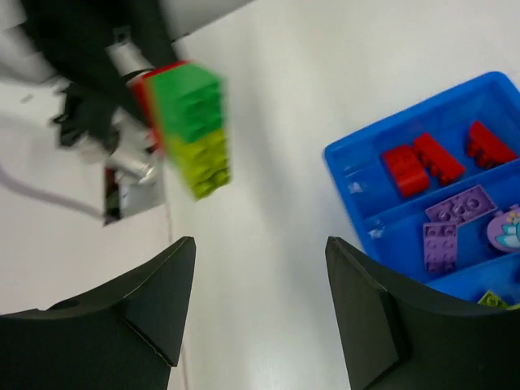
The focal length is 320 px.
To centre the bright blue plastic tray near x=387, y=219 in the photo, should the bright blue plastic tray near x=387, y=219 be slid right or left, as seen from the camera? -> left
Pushing it away from the image centre, which direction does the bright blue plastic tray near x=387, y=219 go: right or left? -> right
